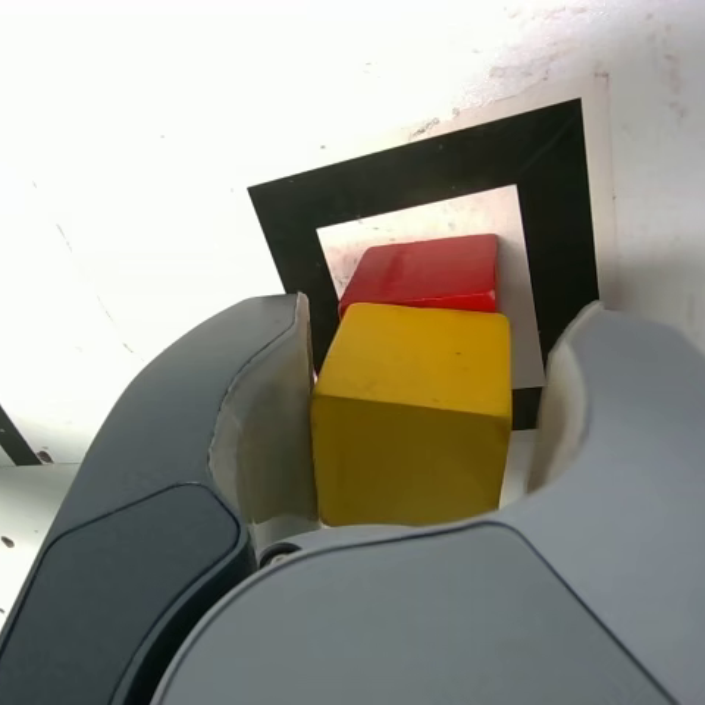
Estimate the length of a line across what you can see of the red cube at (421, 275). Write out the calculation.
True size ~ 4.0 cm
Endpoints: (351, 278), (497, 272)
Size in pixels = sqrt((497 - 351)**2 + (278 - 272)**2) = 146 px
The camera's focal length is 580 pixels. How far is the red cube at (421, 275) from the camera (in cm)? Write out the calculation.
Distance from the camera = focal length * true size / size in pixels = 580 * 4.0 / 146 = 15.9 cm
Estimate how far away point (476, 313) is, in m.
0.139
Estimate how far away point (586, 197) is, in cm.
15.6
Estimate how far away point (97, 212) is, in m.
0.205
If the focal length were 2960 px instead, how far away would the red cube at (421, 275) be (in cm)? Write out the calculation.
Distance from the camera = focal length * true size / size in pixels = 2960 * 4.0 / 146 = 81.1 cm
